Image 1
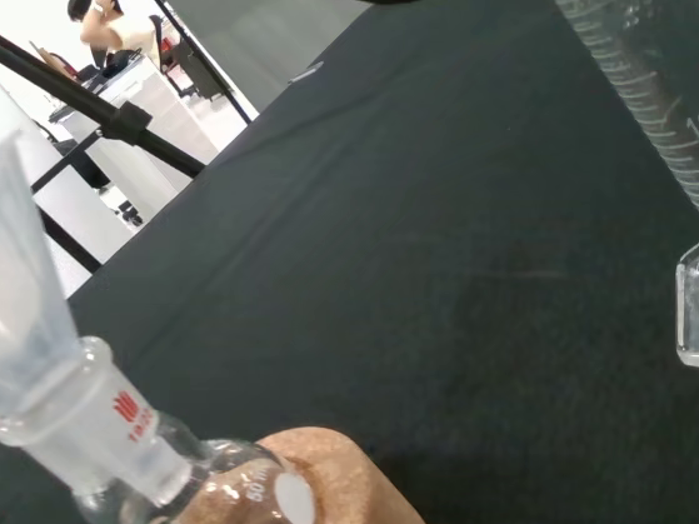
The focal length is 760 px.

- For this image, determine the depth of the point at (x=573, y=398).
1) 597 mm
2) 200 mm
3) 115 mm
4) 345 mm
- 2
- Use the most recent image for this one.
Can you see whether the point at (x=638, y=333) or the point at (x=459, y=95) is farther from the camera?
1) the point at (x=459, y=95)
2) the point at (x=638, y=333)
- 1
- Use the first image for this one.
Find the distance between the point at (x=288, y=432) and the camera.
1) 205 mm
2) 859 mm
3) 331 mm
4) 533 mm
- 1
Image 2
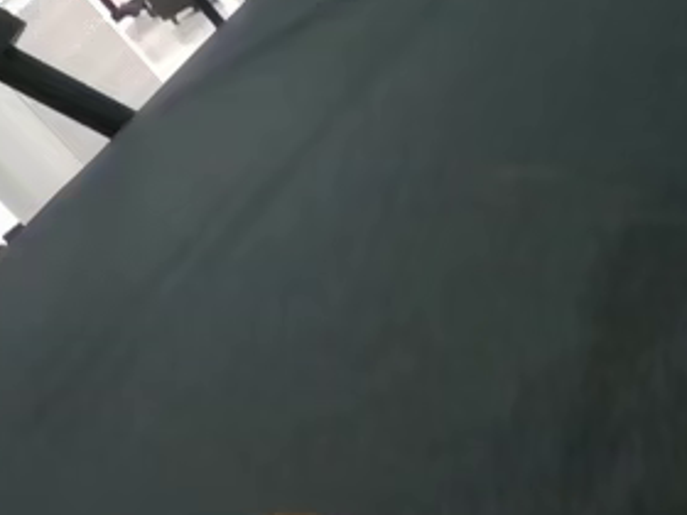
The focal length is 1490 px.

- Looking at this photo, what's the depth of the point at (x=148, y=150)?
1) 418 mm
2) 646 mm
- 2
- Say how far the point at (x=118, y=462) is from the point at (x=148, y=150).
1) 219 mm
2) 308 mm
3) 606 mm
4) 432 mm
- 2
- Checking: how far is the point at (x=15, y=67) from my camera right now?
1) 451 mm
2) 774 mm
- 2
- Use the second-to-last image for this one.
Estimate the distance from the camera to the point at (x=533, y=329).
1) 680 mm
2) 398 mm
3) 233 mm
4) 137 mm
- 3
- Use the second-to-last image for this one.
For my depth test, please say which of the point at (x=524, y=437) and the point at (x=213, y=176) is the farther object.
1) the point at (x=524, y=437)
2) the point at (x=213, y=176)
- 2
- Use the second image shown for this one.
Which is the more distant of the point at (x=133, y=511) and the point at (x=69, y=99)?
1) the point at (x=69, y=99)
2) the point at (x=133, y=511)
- 1
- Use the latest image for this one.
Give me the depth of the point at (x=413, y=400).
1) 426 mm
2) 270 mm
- 2
